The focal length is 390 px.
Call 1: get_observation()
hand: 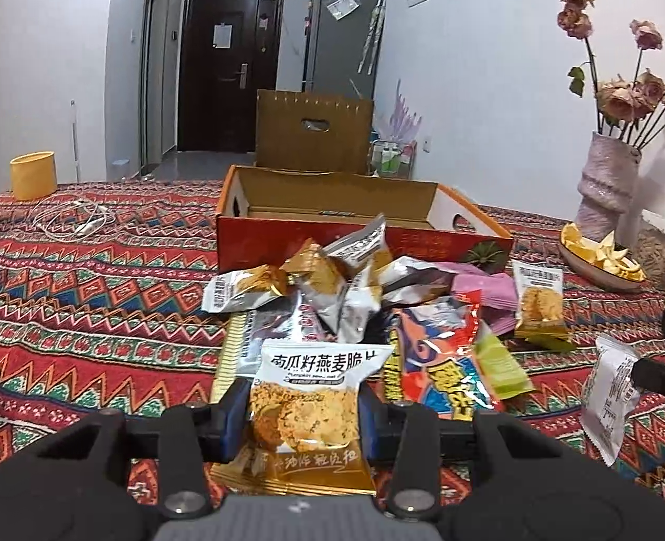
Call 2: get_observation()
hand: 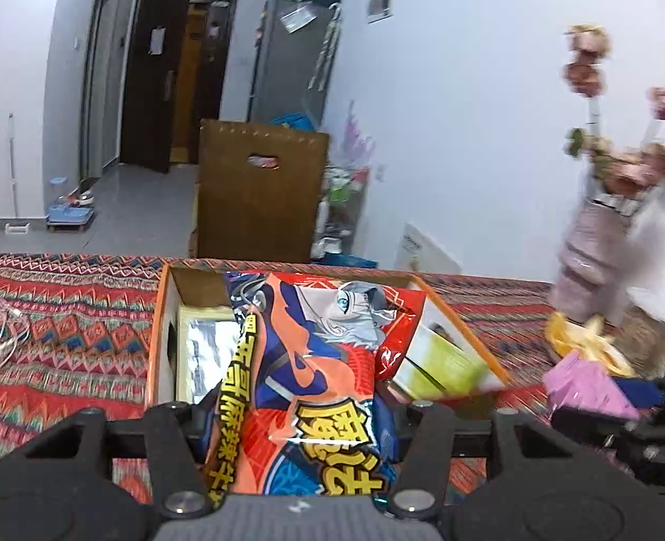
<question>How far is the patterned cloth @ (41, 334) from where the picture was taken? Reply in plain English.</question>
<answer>Estimated at 0.35 m.</answer>
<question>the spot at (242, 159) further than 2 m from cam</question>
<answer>No</answer>
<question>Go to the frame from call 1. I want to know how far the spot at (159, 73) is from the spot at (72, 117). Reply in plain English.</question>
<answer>Looks like 1.62 m.</answer>
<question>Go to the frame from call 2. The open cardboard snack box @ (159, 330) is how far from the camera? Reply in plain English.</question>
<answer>The depth is 0.32 m.</answer>
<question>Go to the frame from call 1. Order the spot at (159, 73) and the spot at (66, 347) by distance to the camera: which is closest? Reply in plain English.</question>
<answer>The spot at (66, 347) is nearer the lens.</answer>
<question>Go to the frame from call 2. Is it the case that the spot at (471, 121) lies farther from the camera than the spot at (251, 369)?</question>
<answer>Yes</answer>
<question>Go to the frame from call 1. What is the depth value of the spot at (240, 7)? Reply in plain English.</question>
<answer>I'd estimate 3.83 m.</answer>
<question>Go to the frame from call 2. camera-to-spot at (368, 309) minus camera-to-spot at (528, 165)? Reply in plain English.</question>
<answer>I'd say -0.85 m.</answer>
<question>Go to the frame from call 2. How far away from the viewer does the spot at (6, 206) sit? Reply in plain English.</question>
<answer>Roughly 2.01 m.</answer>
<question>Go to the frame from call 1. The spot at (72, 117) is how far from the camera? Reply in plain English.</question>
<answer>The spot at (72, 117) sits about 2.20 m away.</answer>
